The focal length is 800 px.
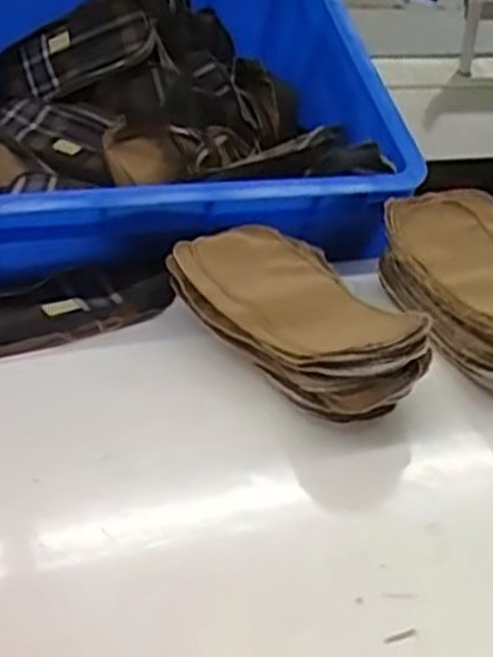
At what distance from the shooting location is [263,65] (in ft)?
2.80

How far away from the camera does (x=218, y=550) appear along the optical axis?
0.46m

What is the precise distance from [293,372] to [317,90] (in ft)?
1.30

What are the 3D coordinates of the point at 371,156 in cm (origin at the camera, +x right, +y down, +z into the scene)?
(9.8, -13.5, 63.6)

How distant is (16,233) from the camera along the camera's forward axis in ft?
1.90

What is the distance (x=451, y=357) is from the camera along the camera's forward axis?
20.53 inches

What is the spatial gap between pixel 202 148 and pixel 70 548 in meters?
0.43

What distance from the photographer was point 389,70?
41.47 inches

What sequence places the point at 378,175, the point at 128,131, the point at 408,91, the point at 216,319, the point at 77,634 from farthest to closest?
1. the point at 408,91
2. the point at 128,131
3. the point at 378,175
4. the point at 216,319
5. the point at 77,634

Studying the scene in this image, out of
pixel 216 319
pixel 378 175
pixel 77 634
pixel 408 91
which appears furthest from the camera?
pixel 408 91

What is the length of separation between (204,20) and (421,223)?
38.1 centimetres

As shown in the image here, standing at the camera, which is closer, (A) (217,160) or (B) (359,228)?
(B) (359,228)

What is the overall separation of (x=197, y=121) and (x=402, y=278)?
29.5 cm

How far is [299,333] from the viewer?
1.633 ft

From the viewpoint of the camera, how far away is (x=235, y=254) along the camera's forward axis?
57.0 cm

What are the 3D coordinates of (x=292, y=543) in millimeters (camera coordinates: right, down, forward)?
(27, 126, 462)

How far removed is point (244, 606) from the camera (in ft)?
1.53

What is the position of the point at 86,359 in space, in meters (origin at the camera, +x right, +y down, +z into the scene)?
(-0.106, 0.021, 0.535)

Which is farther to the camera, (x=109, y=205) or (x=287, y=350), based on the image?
(x=109, y=205)

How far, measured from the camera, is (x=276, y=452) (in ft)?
1.53

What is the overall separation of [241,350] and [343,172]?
0.19m

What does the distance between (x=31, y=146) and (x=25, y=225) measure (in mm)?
227

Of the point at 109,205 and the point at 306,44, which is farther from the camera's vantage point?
the point at 306,44
